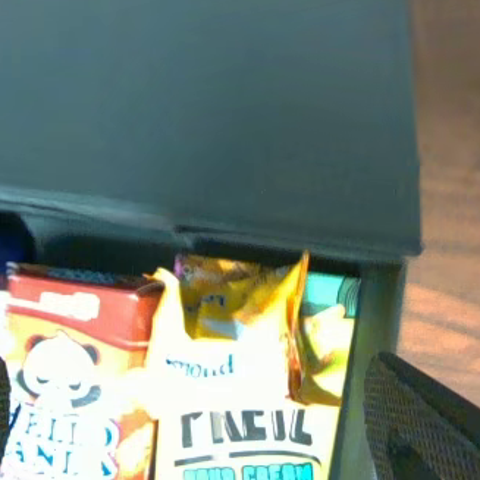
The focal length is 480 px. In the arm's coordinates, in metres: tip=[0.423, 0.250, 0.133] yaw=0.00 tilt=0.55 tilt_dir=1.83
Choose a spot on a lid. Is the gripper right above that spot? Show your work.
Lid: at (166, 91)
Going straight down, the gripper lands at: (214, 336)
Gap right in the image ≈ -0.018 m
Gap up in the image ≈ 0.092 m
Image right, in the arm's axes = (cos(yaw), sin(yaw)) = (cos(0.00), sin(0.00)) = (1.000, 0.000)
Image up, in the arm's axes = (-sin(yaw), cos(yaw)) = (0.000, 1.000)
Move = gap right * image right + gap up * image up = -0.018 * (1.000, 0.000) + 0.092 * (0.000, 1.000) = (-0.018, 0.092) m
Target = tip + move = (0.423, 0.250) + (-0.018, 0.092) = (0.405, 0.342) m
Distance to move = sqrt((-0.018)^2 + 0.092^2) = 0.094 m
Lined up (within 0.02 m)? 0.094 >= 0.02, so no
